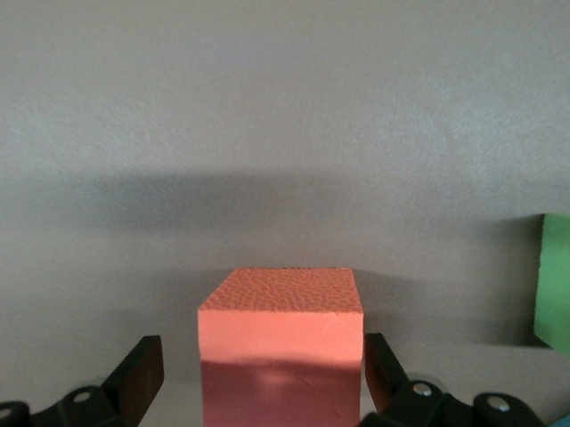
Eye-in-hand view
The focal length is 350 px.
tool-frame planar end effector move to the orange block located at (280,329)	right: 8mm, up: 27mm
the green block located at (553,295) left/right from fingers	right: 129mm
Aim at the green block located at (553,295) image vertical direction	up
